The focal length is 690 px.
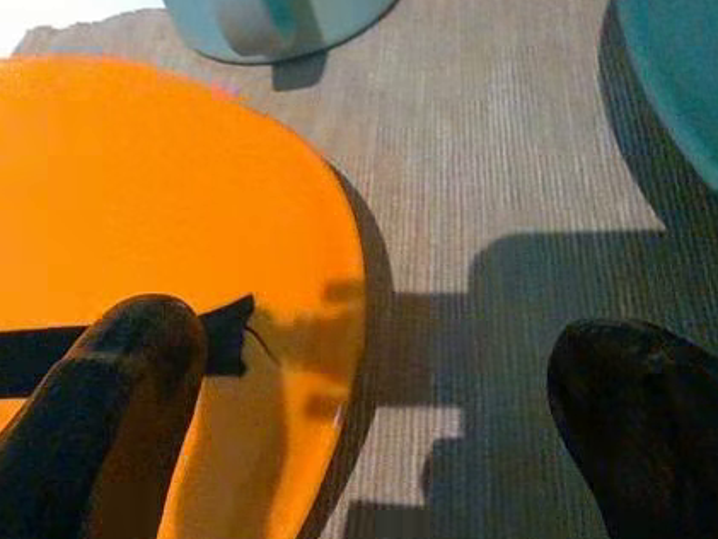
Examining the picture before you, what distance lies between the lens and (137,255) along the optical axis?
165 millimetres

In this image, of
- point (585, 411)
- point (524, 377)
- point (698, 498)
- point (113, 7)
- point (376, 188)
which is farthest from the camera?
point (113, 7)

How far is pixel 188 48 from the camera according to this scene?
0.208 metres

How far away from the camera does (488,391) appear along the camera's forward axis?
126mm

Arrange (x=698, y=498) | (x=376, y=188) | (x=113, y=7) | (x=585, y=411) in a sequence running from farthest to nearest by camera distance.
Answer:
(x=113, y=7) > (x=376, y=188) > (x=585, y=411) > (x=698, y=498)

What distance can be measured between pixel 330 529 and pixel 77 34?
0.196 metres

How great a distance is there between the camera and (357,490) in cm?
11.8

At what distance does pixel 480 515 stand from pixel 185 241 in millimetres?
90

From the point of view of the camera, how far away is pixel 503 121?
0.537 feet

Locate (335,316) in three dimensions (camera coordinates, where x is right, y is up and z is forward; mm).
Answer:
(-5, -9, 129)

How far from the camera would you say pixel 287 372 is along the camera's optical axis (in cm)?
12.8

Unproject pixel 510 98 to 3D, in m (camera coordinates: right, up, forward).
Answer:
(0.036, 0.041, 0.168)

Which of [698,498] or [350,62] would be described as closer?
[698,498]

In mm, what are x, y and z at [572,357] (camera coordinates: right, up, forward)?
(29, -12, 97)

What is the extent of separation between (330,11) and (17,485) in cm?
14.9

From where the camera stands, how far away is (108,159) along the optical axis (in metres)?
0.182

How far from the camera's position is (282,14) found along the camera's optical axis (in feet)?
0.534

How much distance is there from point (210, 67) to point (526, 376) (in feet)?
0.429

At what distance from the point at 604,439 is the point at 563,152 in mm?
81

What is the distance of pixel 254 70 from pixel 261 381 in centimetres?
10.2

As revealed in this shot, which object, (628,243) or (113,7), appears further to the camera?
(113,7)

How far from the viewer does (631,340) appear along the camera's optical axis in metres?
0.086

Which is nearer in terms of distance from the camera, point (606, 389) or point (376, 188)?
point (606, 389)
